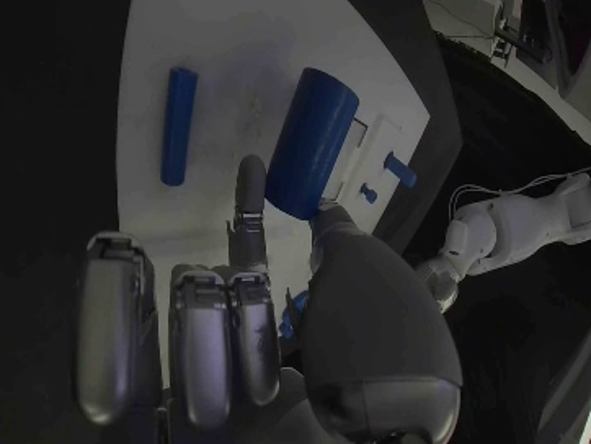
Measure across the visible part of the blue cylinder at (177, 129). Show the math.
Real size ~ 5.1 cm
Endpoints: (172, 185), (184, 68)
Size in the image = sqrt((184 - 172)**2 + (185 - 68)**2) = 118 px
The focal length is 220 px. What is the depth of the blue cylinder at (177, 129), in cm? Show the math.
Depth = focal length * real size / size in the image = 220 * 5.1 / 118 = 9.5 cm
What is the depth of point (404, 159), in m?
0.300
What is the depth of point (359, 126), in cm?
17.3
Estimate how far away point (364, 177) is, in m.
0.248
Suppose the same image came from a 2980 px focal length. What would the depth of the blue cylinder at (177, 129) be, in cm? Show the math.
Depth = focal length * real size / size in the image = 2980 * 5.1 / 118 = 128.8 cm
